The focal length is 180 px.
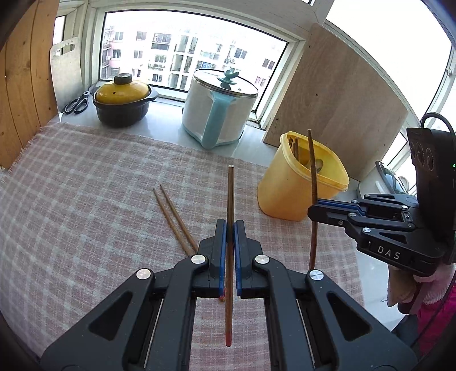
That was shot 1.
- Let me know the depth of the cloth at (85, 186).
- Estimated at 24.7 cm.
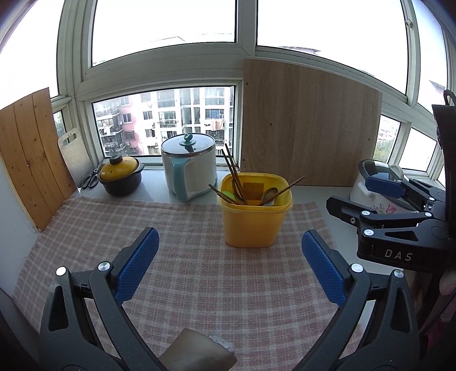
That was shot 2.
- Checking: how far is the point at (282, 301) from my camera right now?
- I'd estimate 27.2 cm.
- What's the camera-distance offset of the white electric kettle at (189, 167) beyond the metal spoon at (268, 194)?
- The white electric kettle at (189, 167) is 6.5 cm farther back.
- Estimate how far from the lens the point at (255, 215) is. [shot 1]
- It's about 33.4 cm away.
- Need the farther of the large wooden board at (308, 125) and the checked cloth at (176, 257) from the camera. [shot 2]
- the large wooden board
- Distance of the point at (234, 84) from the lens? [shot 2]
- Estimated at 52.6 cm.
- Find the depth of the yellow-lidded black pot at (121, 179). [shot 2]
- About 47.8 cm from the camera.
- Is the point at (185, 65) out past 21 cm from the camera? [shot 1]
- yes
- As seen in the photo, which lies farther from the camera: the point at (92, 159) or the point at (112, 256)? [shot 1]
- The point at (92, 159) is farther.
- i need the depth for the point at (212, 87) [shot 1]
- Roughly 32.1 cm from the viewpoint.
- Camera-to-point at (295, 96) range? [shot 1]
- It's roughly 42.9 cm from the lens.
